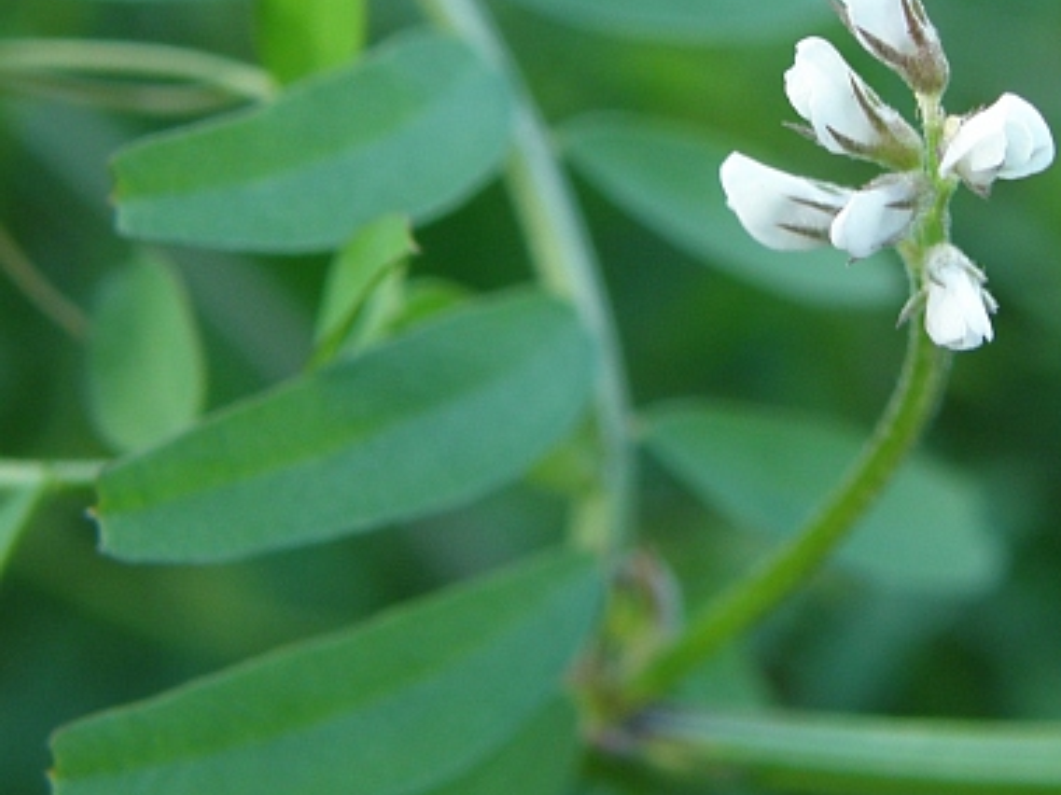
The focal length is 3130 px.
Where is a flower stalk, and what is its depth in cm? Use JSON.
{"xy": [816, 530], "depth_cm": 7.9}
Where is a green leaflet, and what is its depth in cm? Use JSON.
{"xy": [334, 715], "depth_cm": 7.8}
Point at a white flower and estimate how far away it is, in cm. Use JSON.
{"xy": [888, 6], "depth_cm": 6.9}
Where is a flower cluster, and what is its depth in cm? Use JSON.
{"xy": [888, 144], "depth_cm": 6.9}
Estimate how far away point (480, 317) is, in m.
0.084
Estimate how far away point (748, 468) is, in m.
0.098
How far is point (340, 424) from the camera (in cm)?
7.9
